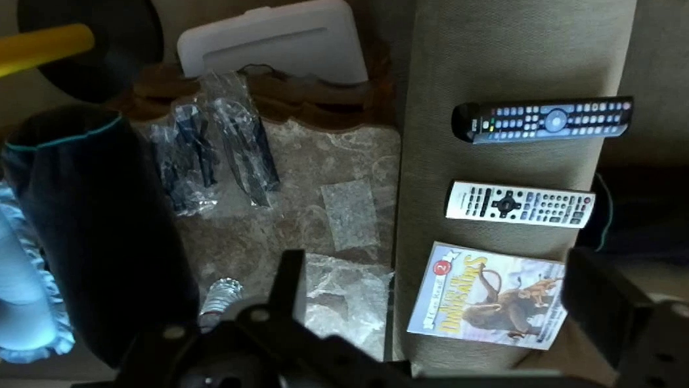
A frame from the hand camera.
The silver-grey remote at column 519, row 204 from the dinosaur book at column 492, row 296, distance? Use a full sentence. Going straight from the silver-grey remote at column 519, row 204 to the dinosaur book covers 153 mm.
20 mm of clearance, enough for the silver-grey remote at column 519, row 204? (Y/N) N
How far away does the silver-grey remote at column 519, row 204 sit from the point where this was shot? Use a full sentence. The silver-grey remote at column 519, row 204 has a depth from the camera of 615 mm.
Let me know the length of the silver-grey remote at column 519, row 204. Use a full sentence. The estimated length of the silver-grey remote at column 519, row 204 is 193 mm.
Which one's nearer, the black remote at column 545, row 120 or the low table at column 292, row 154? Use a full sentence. From the camera's viewpoint, the closer of the black remote at column 545, row 120 and the low table is the black remote.
